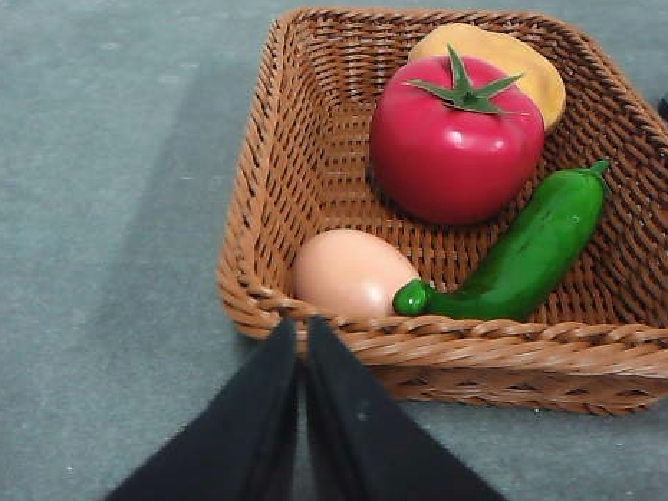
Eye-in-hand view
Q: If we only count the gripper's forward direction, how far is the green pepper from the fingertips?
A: About 13.5 cm.
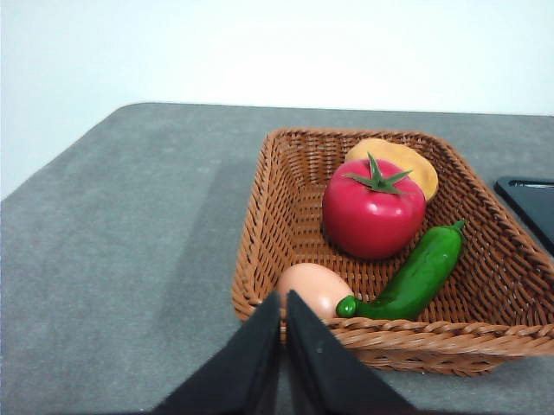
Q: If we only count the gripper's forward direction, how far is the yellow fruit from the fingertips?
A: About 26.5 cm.
